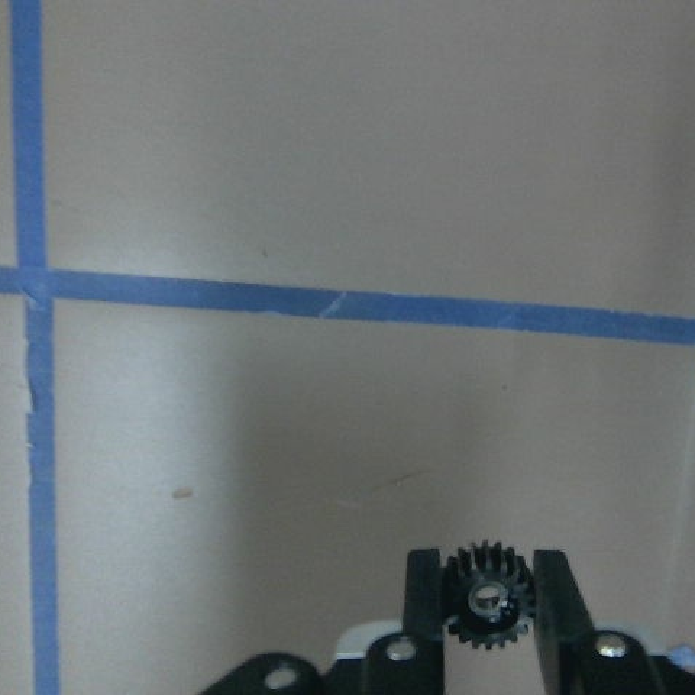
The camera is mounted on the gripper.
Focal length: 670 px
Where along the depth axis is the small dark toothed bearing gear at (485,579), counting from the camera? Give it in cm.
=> 14 cm
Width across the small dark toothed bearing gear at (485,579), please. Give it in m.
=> 0.02 m
